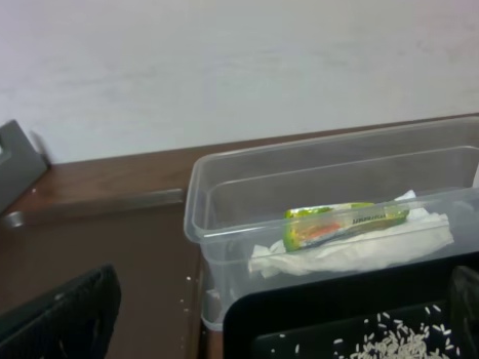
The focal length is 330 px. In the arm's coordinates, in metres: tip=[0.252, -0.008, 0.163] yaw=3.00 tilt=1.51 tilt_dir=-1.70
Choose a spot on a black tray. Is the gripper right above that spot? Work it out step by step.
Black tray: pixel (317, 312)
Spot straight below the gripper: below the picture
Offset right in the picture ~ 0.010 m
Offset up in the picture ~ 0.119 m
Picture right, in the arm's axes = (cos(yaw), sin(yaw)) = (cos(3.00), sin(3.00)) = (-0.990, 0.141)
Picture up, in the arm's axes = (-sin(yaw), cos(yaw)) = (-0.141, -0.990)
Move = offset right * picture right + offset up * picture up = 0.010 * (-0.990, 0.141) + 0.119 * (-0.141, -0.990) = (-0.027, -0.116) m
New position = tip + move = (0.252, -0.008) + (-0.027, -0.116) = (0.225, -0.124) m
Distance to move = sqrt((-0.027)**2 + (-0.116)**2) = 0.119 m
Lined up (within 0.02 m)? 0.119 >= 0.02, so no
